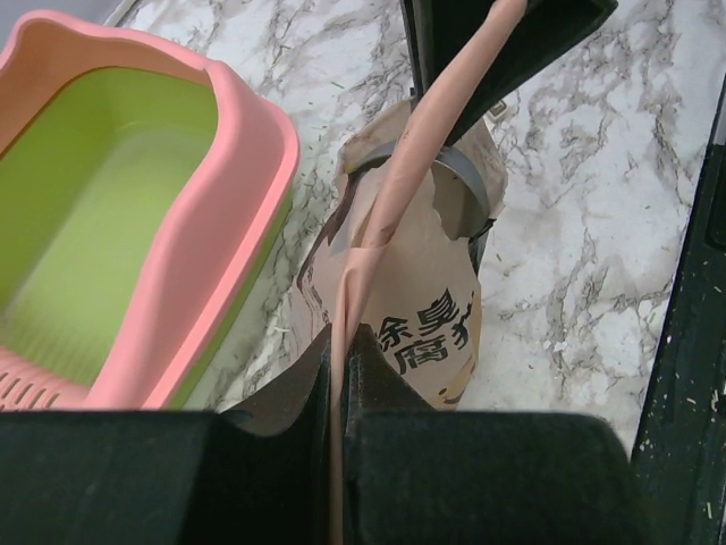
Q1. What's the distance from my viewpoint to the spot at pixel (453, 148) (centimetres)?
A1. Approximately 21 cm.

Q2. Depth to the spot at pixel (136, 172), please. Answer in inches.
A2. Approximately 19 in.

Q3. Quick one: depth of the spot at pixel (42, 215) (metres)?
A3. Approximately 0.46 m.

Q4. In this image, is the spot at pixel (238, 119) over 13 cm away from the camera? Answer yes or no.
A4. Yes.

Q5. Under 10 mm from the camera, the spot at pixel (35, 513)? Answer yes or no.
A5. No.

